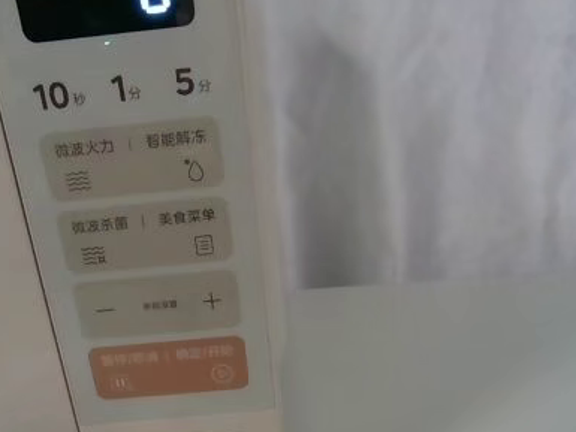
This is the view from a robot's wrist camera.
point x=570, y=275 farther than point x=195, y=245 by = 0.280 m
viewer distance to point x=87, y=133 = 0.188 m
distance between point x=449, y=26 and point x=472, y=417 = 0.322 m
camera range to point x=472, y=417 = 0.316 m
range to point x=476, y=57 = 0.509 m
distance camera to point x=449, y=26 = 0.501 m
